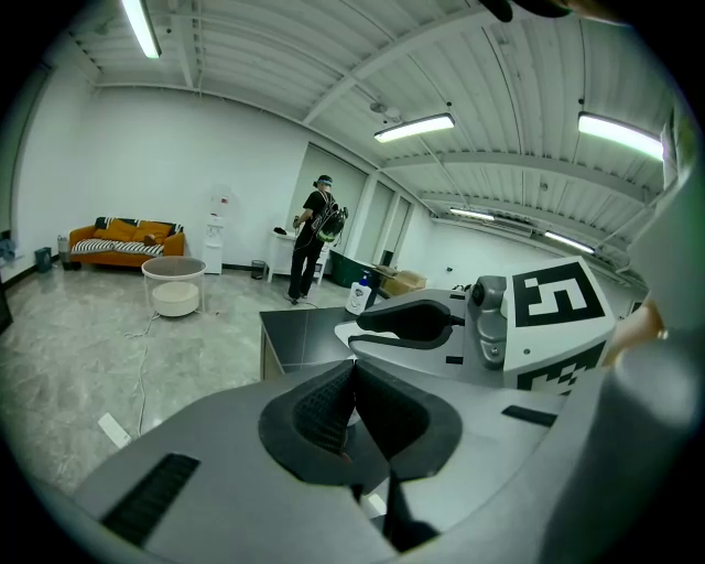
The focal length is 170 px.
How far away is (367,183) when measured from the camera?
3.707m

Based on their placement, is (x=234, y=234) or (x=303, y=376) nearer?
(x=303, y=376)

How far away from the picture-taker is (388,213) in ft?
14.602

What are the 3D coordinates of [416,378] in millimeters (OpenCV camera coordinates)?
(32, 49, 75)

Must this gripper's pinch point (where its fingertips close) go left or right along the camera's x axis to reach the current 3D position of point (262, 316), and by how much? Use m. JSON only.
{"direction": "left", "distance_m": 0.272}

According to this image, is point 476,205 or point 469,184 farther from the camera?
point 476,205

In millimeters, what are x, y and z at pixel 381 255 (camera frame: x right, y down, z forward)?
(829, -780, 4757)

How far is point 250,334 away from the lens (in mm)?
1399

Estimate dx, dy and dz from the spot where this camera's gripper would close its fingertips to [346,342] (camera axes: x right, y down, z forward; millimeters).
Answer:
(-27, 120, 352)

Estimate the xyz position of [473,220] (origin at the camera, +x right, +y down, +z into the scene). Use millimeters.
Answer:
(3787, -1930, 4429)

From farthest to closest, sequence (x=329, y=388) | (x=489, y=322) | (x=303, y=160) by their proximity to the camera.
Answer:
(x=303, y=160)
(x=489, y=322)
(x=329, y=388)

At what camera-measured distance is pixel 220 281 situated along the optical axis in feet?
6.891

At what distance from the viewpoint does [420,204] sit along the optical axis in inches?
189.21

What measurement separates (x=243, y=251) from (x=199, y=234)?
805 millimetres

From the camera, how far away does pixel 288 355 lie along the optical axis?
13.65 inches

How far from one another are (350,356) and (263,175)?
124.48 inches

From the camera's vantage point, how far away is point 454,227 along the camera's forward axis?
15.977 ft

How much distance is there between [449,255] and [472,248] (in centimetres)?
73.3

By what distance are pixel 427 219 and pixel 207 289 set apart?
6041 millimetres

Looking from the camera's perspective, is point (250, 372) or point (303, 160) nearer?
point (250, 372)

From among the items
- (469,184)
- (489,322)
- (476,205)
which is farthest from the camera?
(476,205)

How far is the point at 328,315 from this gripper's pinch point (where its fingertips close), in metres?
0.487

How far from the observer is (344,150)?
302.7cm

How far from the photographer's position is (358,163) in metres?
3.330

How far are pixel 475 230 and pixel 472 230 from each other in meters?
0.104

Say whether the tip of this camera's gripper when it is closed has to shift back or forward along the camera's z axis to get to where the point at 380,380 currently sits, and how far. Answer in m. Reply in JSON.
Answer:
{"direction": "back", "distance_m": 0.028}

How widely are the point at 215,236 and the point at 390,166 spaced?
12.217 feet
